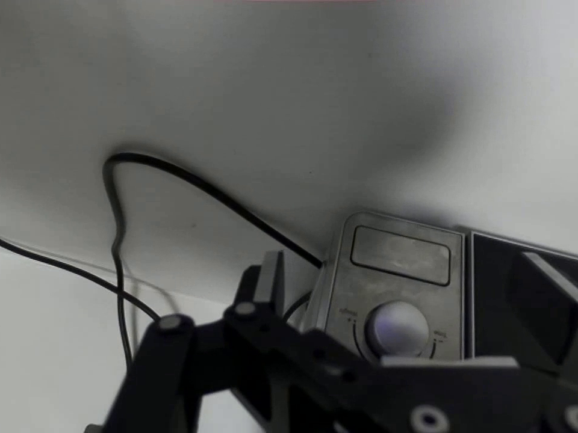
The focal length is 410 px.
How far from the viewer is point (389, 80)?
19.1cm

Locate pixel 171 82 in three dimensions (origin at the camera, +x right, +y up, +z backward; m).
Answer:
(-0.063, 0.072, -0.225)

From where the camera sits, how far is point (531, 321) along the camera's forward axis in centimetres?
14.0

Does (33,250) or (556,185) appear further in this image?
(33,250)

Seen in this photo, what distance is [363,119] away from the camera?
8.50 inches

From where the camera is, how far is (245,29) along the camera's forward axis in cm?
18.8

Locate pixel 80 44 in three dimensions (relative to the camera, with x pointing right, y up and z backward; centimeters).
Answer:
(-10.7, 8.9, -21.8)

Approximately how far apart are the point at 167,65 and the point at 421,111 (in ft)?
0.434

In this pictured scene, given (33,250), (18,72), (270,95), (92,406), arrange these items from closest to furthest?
(270,95)
(18,72)
(92,406)
(33,250)

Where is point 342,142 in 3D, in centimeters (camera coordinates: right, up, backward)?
(3.1, 4.2, -23.4)

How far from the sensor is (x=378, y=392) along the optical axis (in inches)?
3.07

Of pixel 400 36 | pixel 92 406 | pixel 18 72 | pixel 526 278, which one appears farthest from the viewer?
pixel 92 406

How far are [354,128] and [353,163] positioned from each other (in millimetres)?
29

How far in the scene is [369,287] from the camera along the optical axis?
23.3cm

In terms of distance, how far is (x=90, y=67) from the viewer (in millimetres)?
231

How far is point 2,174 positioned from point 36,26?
193 mm

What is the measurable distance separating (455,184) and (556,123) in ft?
0.209

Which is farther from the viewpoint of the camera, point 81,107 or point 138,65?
point 81,107

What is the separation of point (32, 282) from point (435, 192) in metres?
0.498

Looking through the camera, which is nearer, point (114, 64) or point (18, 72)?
point (114, 64)

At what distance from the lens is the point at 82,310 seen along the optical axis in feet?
1.679

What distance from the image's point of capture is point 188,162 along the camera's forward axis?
11.17 inches

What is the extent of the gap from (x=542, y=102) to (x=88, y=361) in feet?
1.669
